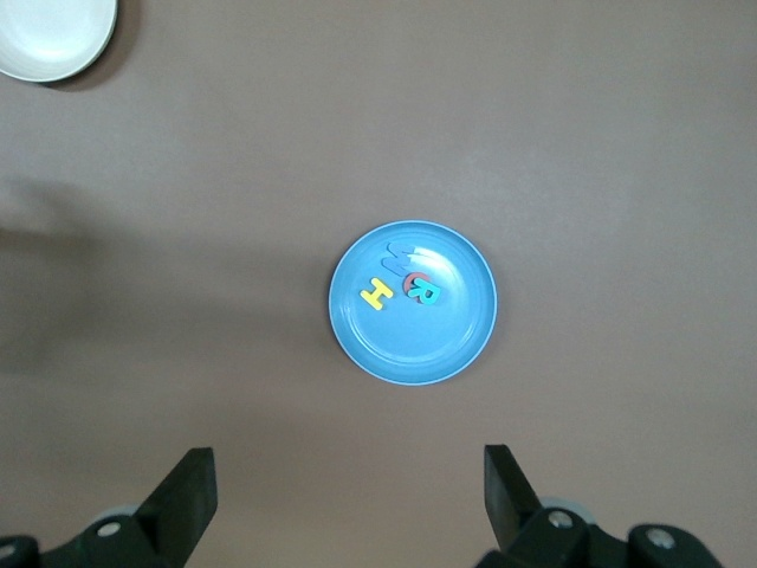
Should you shift left or right to be lined up with the blue plate at column 414, row 290?
Answer:
right
Along the approach direction, how far is the blue plate at column 414, row 290 past the fingertips, in inches?
Answer:
15.3
In the gripper frame, how far must I translate up or down so I'm aligned with the blue plate at column 414, row 290, in inches? Count down as positive.
Answer:
-0.4
